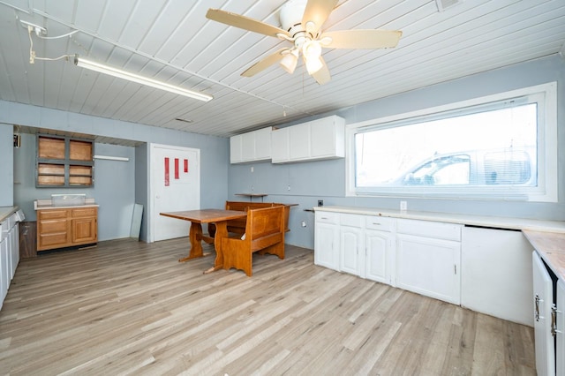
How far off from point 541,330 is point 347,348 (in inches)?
45.9

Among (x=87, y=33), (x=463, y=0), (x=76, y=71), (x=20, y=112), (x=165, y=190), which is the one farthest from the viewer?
(x=165, y=190)

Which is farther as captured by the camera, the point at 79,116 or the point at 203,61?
the point at 79,116

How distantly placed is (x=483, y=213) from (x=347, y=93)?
2.30m

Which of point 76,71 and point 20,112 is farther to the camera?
point 20,112

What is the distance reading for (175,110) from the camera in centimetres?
415

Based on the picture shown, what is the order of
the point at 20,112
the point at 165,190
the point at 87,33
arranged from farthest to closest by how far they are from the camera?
the point at 165,190
the point at 20,112
the point at 87,33

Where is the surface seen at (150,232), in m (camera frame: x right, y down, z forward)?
(-2.90, 0.98, 5.14)

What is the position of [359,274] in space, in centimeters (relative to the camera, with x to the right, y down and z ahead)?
(106, 118, 320)

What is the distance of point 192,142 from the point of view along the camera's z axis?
580cm

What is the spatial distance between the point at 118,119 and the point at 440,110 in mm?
5593

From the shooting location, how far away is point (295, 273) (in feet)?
11.0

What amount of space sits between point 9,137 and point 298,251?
5.11 metres

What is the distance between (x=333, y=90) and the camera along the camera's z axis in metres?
3.32

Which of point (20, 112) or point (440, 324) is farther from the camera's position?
point (20, 112)

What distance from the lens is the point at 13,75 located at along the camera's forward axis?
2836mm

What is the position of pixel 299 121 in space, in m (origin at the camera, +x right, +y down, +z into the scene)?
(0.36, -1.38, 4.85)

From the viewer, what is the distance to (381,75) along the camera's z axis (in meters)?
2.87

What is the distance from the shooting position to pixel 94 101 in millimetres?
3670

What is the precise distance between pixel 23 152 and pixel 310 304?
5.76 meters

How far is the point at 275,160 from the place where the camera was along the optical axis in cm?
481

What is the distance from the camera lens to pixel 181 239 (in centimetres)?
545

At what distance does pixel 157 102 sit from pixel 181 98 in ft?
1.56
